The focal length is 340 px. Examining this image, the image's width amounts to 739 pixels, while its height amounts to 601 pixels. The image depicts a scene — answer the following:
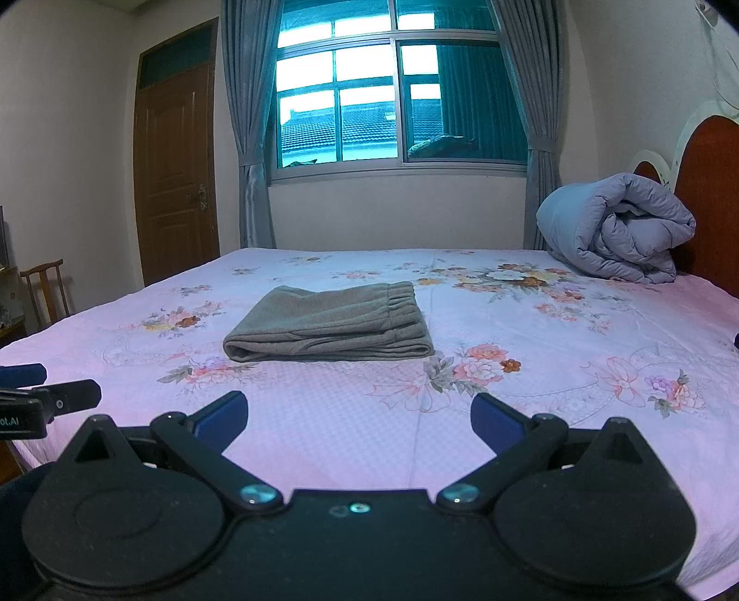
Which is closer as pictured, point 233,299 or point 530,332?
point 530,332

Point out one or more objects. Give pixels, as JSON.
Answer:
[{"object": "wooden chair", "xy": [45, 290]}]

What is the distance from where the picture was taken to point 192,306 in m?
0.791

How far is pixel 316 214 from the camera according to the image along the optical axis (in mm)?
2014

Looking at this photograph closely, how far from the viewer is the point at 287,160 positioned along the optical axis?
206.3 cm

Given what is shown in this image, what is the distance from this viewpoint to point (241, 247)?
6.596ft

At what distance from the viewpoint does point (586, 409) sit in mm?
314

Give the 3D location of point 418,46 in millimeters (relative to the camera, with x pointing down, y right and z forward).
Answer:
(-1693, 339, 1667)

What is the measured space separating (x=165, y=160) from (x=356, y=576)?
108.16 inches

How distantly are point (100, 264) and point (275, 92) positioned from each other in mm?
1736

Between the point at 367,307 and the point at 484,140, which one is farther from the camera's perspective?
the point at 484,140

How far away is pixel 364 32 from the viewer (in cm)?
164.0

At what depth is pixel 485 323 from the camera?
1.909 ft

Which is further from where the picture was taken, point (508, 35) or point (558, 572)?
point (508, 35)

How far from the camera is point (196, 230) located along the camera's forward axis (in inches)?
85.22

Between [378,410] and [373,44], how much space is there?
7.292 feet

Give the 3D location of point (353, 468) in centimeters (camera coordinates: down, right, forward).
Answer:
(13.1, -1.0, 28.0)

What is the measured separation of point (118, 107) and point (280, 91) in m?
1.396
